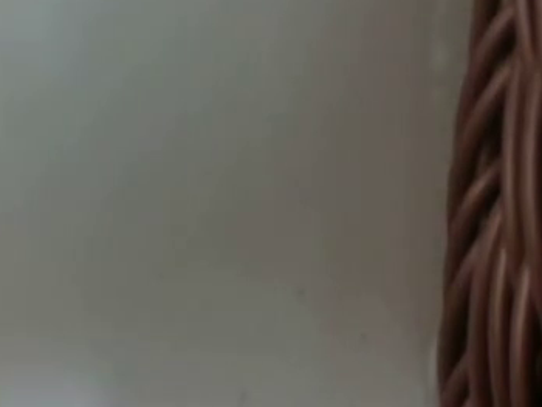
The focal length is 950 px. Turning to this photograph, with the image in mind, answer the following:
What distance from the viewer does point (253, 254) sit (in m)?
0.13

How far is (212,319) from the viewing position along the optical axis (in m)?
0.13

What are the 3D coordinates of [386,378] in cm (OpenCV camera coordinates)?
(1.7, 2.7, 14.6)

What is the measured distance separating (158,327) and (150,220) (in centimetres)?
1.5

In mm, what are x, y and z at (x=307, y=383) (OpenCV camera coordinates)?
(5, 27, 142)

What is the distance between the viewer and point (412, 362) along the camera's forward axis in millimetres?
147

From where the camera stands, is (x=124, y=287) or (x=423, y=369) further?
(x=423, y=369)

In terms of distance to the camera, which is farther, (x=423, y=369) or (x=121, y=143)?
(x=423, y=369)

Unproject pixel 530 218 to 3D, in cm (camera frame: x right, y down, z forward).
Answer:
(2.8, 0.2, 10.7)

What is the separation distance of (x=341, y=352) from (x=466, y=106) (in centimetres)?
4.2

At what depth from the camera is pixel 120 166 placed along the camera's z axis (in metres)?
0.12

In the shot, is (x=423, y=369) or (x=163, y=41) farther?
(x=423, y=369)

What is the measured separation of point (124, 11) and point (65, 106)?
0.01 meters

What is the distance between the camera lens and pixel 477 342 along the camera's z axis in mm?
120

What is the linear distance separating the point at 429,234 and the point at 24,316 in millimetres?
61

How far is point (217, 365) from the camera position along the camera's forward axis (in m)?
0.13

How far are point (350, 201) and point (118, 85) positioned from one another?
39 millimetres

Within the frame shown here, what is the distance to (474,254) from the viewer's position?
0.12 m

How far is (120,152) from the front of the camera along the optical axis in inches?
4.75

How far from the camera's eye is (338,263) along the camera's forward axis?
139 mm
